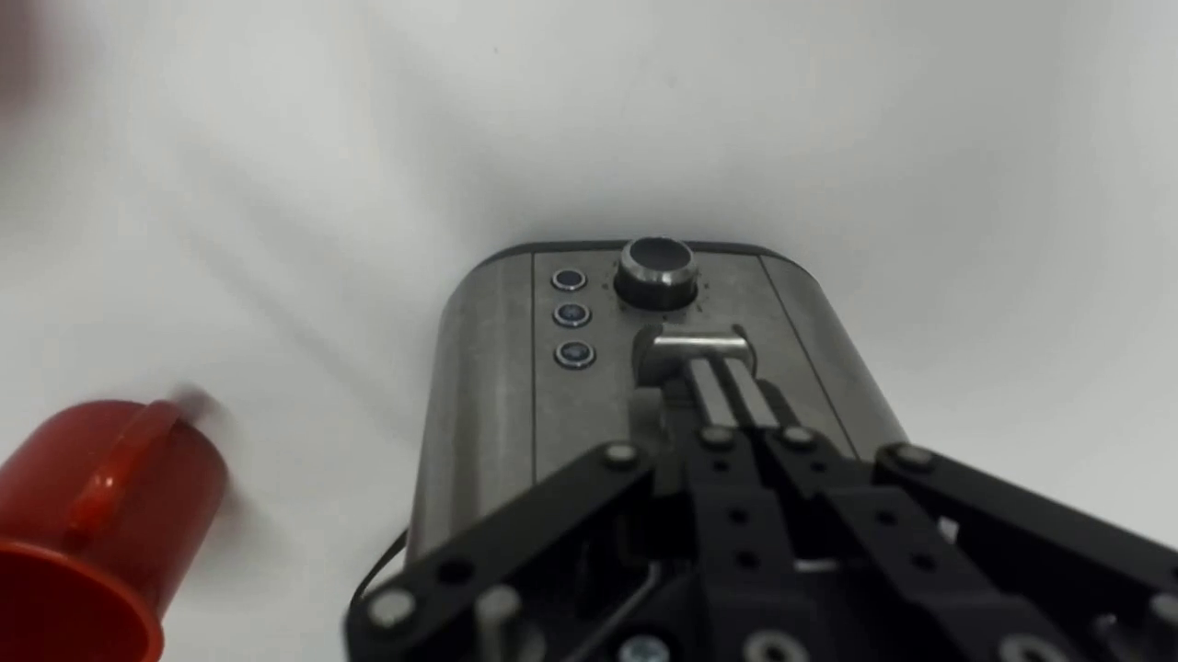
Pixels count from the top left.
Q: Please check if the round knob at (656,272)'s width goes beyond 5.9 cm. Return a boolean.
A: False
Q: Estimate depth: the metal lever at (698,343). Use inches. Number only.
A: 6.9
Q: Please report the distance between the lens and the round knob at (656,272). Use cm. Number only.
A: 19.9
